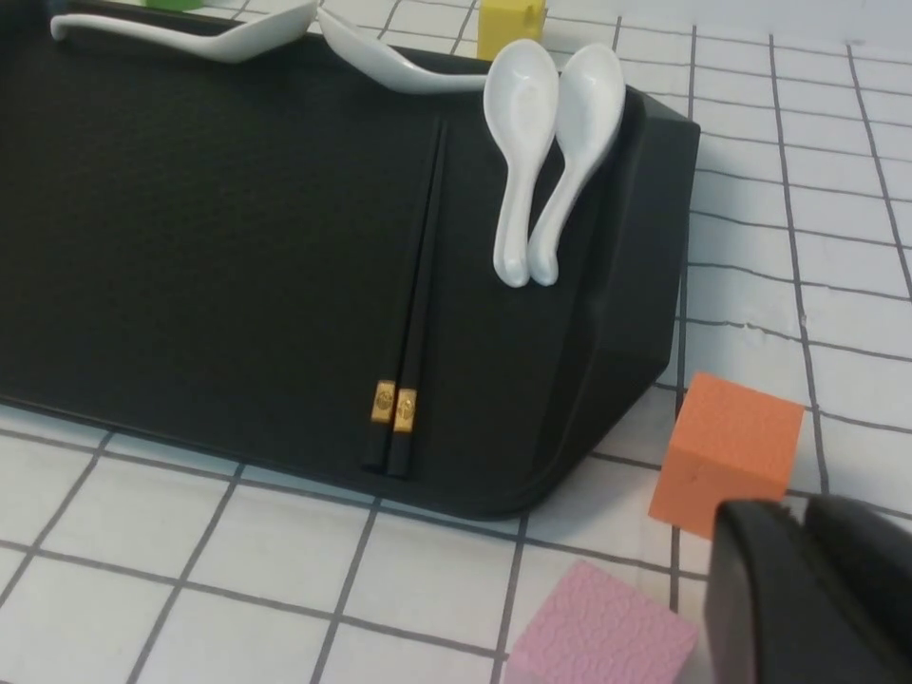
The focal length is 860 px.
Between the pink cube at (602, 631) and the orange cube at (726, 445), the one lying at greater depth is the orange cube.
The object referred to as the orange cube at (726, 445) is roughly 1.9 inches long.
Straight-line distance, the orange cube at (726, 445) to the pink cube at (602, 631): 2.8 inches.
